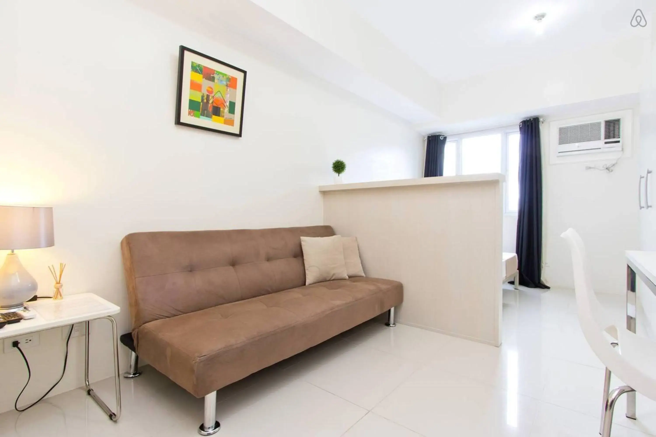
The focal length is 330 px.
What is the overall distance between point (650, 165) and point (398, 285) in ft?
7.15

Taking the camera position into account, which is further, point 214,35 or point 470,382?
point 214,35

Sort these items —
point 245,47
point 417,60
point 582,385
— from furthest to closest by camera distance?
point 417,60
point 245,47
point 582,385

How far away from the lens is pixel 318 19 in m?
2.69

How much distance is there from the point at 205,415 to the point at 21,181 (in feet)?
4.74

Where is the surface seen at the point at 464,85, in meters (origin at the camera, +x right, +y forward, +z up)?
(1.92, 4.57, 1.86)

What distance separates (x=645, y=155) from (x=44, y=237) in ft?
14.4

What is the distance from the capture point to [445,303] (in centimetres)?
258

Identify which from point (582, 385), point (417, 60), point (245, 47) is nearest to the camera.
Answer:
point (582, 385)

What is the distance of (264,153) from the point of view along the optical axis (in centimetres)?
279

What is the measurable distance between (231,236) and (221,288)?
15.6 inches

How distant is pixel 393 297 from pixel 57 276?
86.1 inches

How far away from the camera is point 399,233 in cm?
282

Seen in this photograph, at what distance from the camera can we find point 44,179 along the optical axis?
1.68 metres

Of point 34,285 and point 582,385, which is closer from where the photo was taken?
point 34,285

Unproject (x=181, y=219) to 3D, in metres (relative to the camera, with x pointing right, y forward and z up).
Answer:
(-1.01, 2.24, 0.00)

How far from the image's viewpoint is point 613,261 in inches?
155

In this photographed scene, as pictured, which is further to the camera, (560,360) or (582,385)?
(560,360)

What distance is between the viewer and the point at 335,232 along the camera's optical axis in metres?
3.28

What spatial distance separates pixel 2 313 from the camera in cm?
135

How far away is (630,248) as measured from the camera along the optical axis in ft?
12.6

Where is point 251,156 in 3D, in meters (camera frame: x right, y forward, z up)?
(-0.63, 2.70, 0.51)

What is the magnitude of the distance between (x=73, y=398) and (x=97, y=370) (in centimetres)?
19
